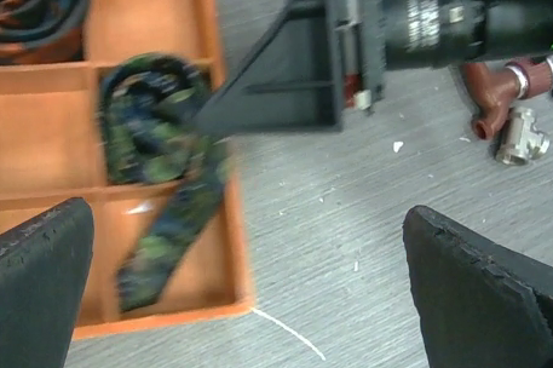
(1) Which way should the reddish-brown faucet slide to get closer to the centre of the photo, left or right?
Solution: Left
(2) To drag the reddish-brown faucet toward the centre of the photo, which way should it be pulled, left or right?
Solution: Left
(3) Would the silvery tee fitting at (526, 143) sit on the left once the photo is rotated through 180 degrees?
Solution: Yes
